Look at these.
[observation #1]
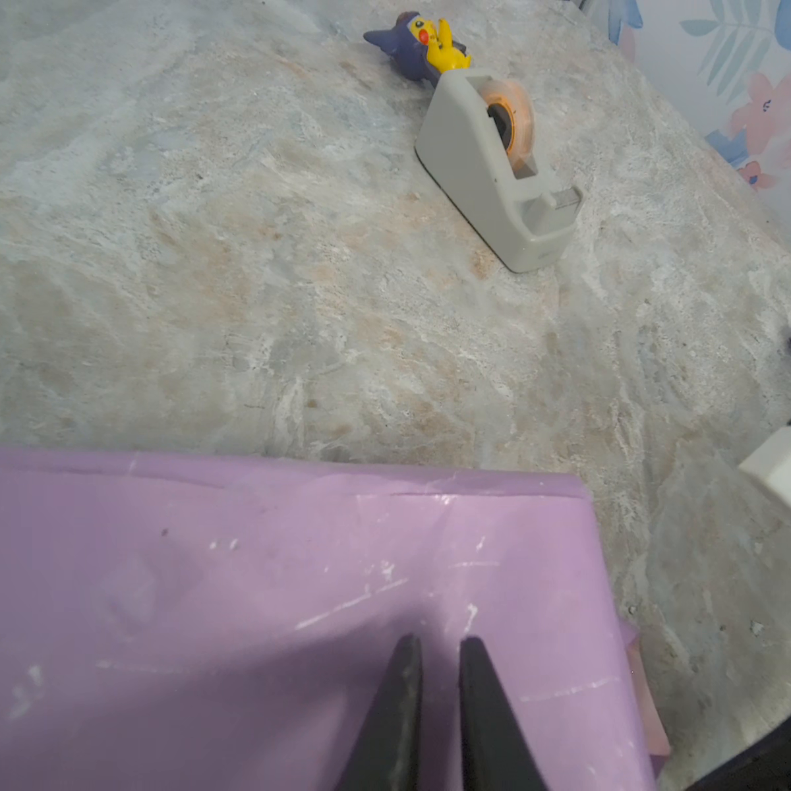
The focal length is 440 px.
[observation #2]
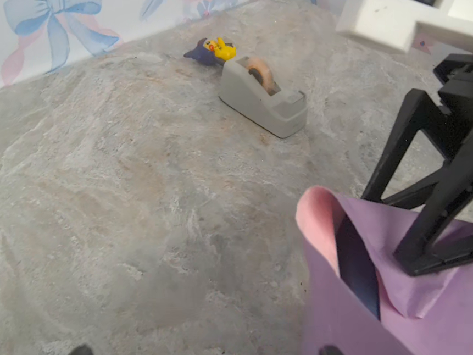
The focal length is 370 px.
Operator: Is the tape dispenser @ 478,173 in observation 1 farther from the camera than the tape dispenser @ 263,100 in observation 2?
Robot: No
